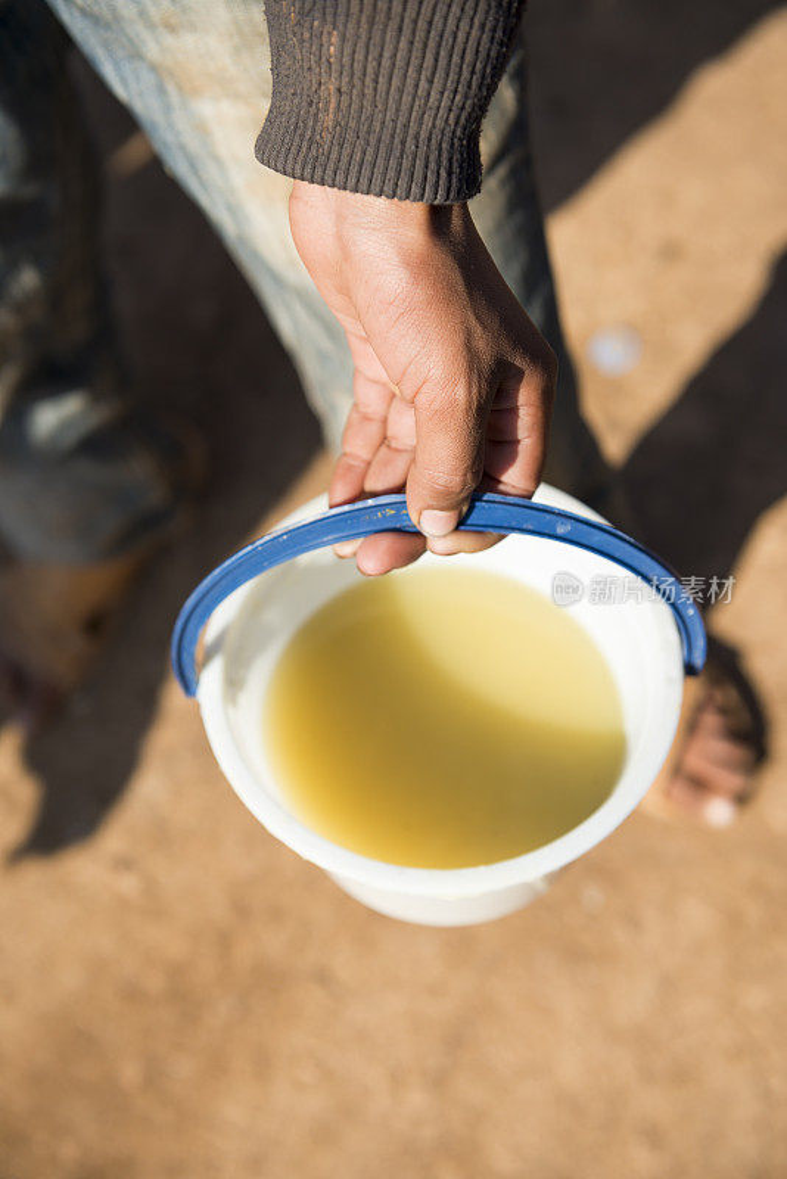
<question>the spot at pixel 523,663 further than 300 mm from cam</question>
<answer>Yes</answer>
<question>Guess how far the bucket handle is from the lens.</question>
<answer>Approximately 565 mm.</answer>
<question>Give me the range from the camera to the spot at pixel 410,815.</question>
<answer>619 mm.</answer>
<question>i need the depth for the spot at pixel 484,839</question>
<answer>About 614 mm from the camera.</answer>
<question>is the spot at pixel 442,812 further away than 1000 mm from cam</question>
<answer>No</answer>
